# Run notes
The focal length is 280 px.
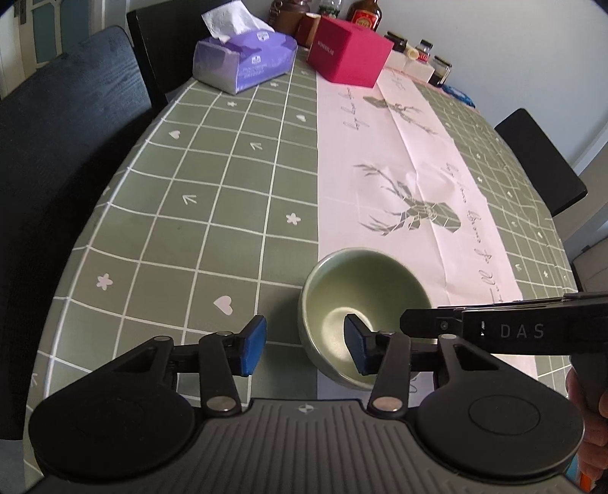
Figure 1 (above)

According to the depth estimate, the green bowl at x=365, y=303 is 21cm from the camera.
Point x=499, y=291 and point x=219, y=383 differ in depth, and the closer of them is point x=219, y=383.
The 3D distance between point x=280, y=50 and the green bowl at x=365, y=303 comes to 42cm.
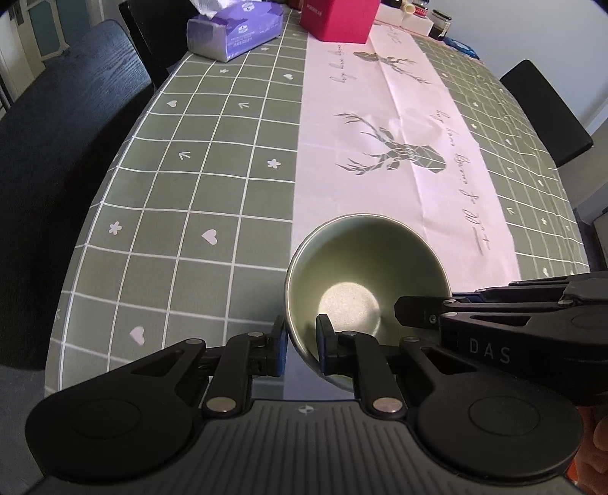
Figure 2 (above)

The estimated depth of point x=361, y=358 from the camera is 8cm.
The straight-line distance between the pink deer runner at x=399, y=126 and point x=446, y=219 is 16cm.
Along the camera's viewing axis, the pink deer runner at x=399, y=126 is 36cm out.
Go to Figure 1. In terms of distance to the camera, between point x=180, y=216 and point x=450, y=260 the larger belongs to point x=450, y=260.
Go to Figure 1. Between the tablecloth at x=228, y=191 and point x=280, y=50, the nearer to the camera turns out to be the tablecloth at x=228, y=191.
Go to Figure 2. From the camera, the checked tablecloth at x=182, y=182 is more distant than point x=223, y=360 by 18cm.
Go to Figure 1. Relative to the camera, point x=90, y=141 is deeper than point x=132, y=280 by 3cm.
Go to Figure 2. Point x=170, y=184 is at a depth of 26cm.
